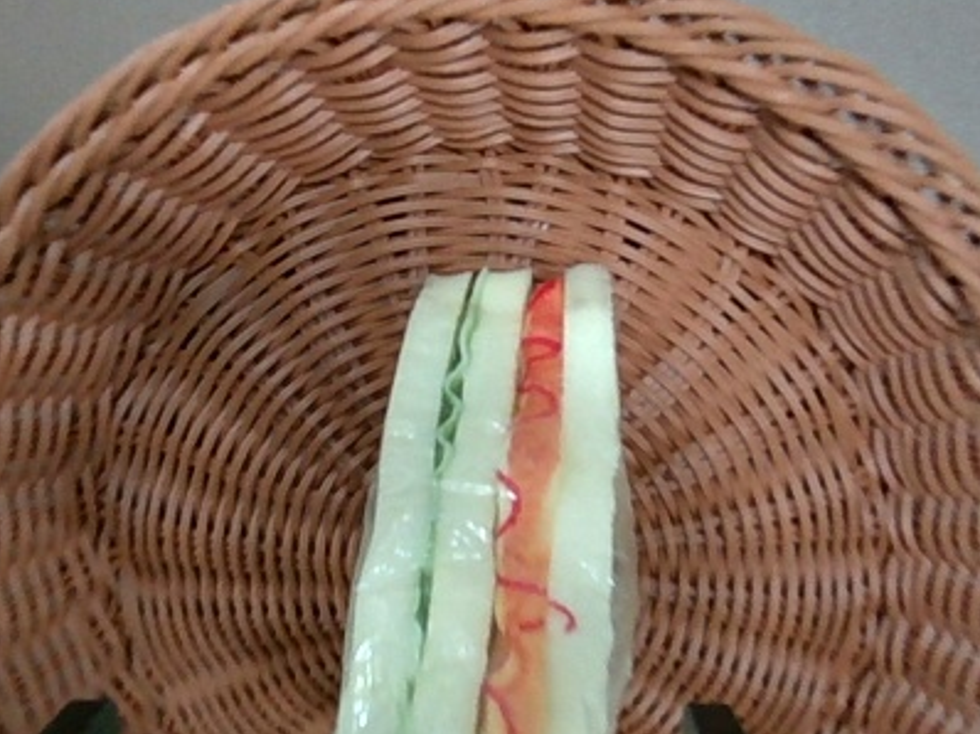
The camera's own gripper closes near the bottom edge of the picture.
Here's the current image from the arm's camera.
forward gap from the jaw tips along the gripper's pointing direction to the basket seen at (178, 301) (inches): 4.3
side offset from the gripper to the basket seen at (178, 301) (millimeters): 69 to the left
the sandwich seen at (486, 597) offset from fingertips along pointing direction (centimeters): 2.2
